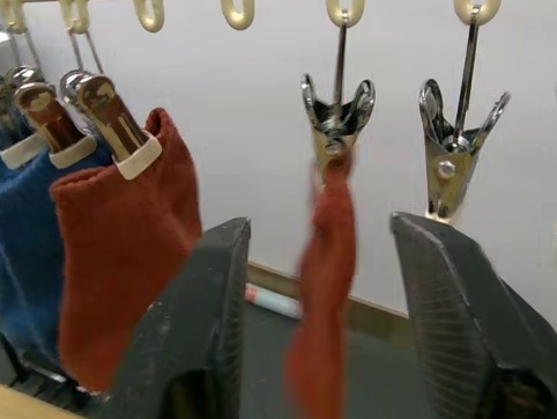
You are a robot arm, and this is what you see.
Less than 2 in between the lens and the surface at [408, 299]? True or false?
False.
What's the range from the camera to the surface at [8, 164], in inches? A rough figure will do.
Roughly 10 in.
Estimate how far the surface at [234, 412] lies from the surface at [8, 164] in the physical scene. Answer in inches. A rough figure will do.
The distance is about 9 in.
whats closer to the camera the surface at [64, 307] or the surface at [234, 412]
The surface at [234, 412] sits closer.
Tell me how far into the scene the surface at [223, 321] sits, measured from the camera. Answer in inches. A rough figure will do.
Roughly 3 in.
